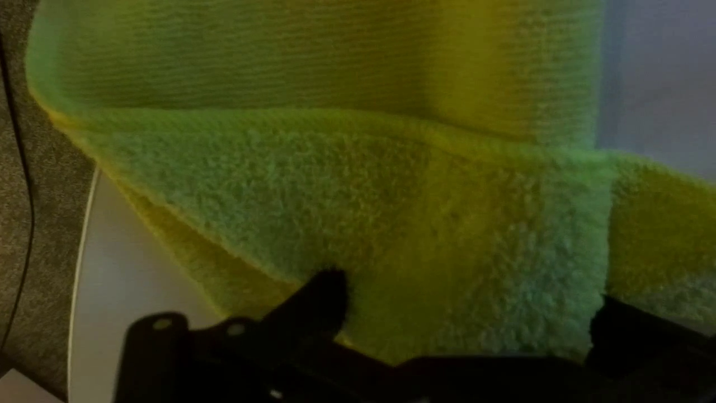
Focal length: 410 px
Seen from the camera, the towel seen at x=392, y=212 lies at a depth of 11.9 cm.
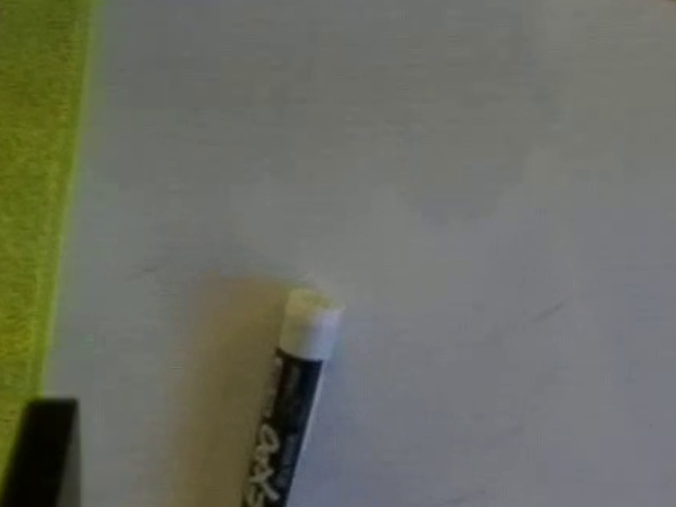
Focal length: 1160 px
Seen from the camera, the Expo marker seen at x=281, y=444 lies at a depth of 39.1 cm.
